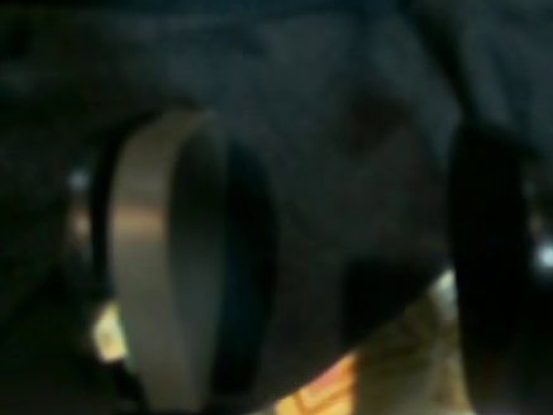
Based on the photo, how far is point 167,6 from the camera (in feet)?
0.39

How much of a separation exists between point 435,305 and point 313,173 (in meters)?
0.04

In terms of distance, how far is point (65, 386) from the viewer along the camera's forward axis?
83 mm

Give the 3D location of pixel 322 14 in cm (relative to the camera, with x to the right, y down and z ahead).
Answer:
(0.8, -3.4, 12.1)

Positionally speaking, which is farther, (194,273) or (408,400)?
(408,400)

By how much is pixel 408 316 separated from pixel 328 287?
0.02m

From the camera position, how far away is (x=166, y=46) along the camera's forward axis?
12.0 cm

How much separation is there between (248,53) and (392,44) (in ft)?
0.08

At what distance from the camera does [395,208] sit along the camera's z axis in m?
0.12

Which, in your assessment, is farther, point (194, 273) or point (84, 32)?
point (84, 32)

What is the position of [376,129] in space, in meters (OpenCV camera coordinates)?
(0.017, -0.013, 0.118)

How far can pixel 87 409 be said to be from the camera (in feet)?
0.29

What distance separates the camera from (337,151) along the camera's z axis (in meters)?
0.12

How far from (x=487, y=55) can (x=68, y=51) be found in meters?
0.07

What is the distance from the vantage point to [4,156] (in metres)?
0.12

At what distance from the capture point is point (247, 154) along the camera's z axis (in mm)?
118

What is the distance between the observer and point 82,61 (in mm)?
119

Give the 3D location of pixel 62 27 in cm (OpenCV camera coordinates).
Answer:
(-3.6, -3.0, 12.0)
